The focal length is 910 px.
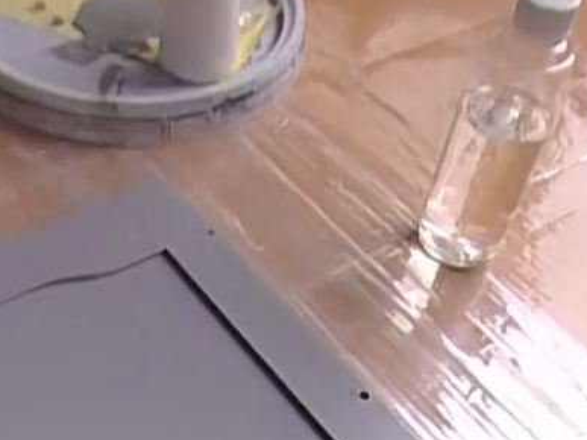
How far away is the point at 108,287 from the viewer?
573 millimetres

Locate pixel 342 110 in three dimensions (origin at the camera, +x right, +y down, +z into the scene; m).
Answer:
(0.038, -0.090, 0.779)

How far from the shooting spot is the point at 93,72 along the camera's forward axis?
0.729m

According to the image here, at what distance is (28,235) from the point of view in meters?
0.579

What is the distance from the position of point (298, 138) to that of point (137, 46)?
0.149 m

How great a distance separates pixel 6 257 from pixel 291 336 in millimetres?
191

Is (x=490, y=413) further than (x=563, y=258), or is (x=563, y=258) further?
(x=563, y=258)

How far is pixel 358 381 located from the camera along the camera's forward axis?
54.7 centimetres

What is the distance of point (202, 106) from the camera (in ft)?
2.289

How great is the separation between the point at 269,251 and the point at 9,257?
0.182m

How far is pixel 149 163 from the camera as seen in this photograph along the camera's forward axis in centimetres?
68.2

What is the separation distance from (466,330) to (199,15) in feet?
1.004

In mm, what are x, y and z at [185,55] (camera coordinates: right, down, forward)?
(-85, -127, 714)

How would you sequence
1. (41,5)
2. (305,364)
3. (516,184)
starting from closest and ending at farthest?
(305,364) → (516,184) → (41,5)

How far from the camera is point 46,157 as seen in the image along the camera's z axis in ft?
2.203

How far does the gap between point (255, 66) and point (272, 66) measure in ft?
0.045

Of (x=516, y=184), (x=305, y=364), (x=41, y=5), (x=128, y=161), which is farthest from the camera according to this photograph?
(x=41, y=5)

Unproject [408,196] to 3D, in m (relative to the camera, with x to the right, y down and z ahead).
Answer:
(0.083, -0.016, 0.694)

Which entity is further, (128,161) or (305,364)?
(128,161)

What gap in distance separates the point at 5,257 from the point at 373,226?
0.844 ft

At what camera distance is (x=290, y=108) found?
773 mm

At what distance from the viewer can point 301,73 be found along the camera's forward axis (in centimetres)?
76.7

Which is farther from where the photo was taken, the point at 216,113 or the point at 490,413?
the point at 216,113
